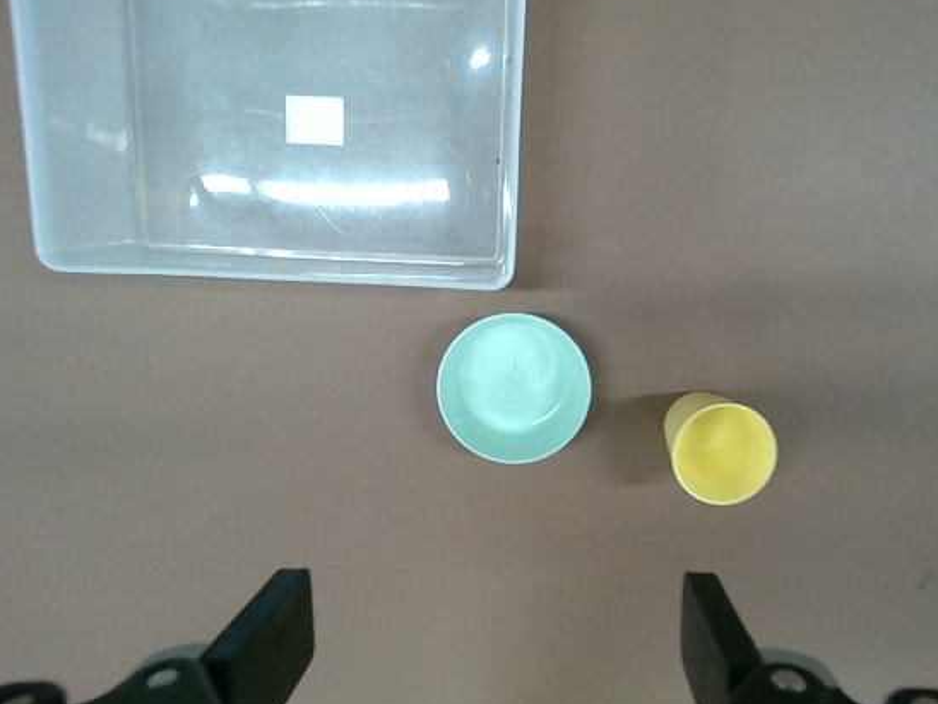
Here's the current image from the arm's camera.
1. Give your best guess for how wide the white sticker is. Report lengths in millimeters. A rough figure will do. Tell me briefly.
Just about 46 mm.
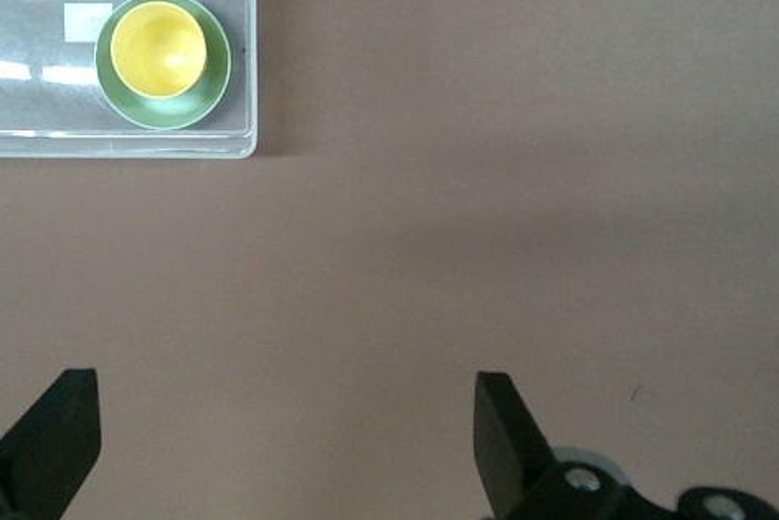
2. Give your best guess for how wide the cup @ column 159, row 47 is. Report lengths in millimeters. A rough figure will do. Tell me briefly.
Just about 79 mm.
